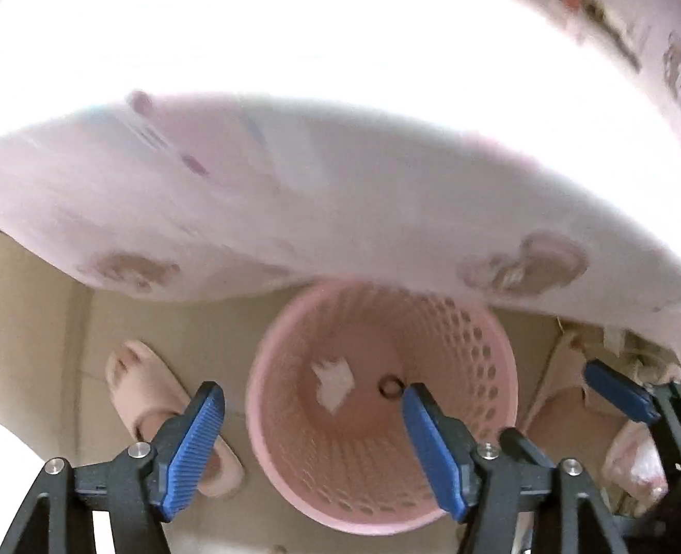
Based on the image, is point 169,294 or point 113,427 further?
point 113,427

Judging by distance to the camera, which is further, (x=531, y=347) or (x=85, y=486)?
(x=531, y=347)

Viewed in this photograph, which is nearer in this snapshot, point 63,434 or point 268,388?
point 268,388

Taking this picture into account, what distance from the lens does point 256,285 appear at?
34.1cm

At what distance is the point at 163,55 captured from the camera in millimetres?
48

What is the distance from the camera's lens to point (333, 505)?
0.23 meters

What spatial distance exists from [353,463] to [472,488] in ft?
1.08

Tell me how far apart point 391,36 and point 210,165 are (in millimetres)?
54

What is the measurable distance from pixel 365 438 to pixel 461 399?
0.16 metres

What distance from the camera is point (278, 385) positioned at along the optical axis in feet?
0.94

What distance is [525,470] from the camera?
67 mm

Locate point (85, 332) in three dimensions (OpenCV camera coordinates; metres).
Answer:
(-0.421, 0.083, 0.396)

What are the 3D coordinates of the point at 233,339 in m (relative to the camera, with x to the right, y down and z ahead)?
(-0.154, 0.089, 0.434)

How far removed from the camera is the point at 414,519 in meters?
0.22

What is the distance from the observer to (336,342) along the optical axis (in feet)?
1.45

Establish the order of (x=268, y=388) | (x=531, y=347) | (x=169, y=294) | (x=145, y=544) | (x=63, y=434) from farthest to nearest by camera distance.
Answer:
(x=531, y=347), (x=63, y=434), (x=169, y=294), (x=268, y=388), (x=145, y=544)

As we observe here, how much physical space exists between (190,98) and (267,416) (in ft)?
0.81

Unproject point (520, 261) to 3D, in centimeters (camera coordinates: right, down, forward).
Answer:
(6.5, -0.7, 10.2)

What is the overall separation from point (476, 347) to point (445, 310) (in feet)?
0.17

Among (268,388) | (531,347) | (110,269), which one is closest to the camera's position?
(110,269)

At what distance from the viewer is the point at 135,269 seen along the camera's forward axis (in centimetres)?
20.9

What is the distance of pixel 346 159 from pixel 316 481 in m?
0.29

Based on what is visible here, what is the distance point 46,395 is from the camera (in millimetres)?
290
